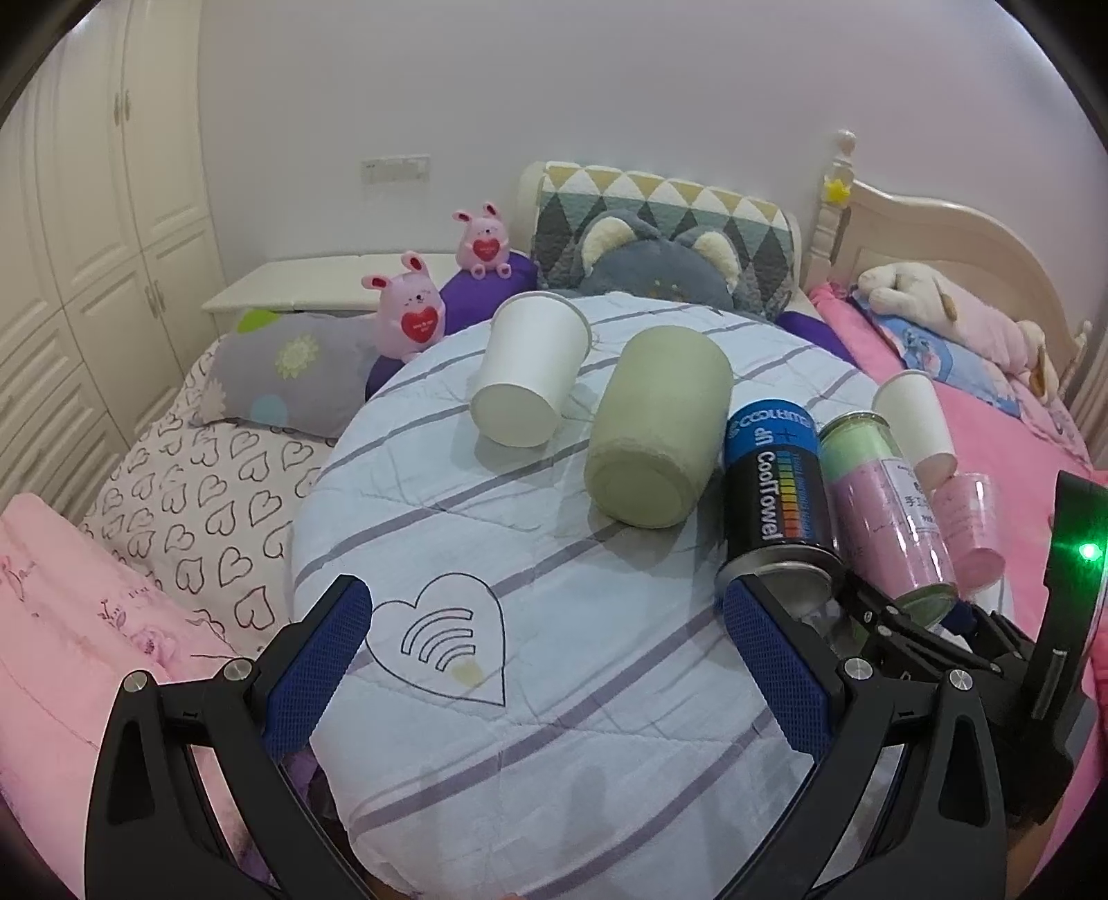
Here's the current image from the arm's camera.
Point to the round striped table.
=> (555, 691)
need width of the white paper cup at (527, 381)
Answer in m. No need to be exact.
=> 0.06 m
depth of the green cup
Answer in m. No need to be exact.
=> 0.19 m
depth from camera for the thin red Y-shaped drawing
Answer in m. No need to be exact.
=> not in this picture
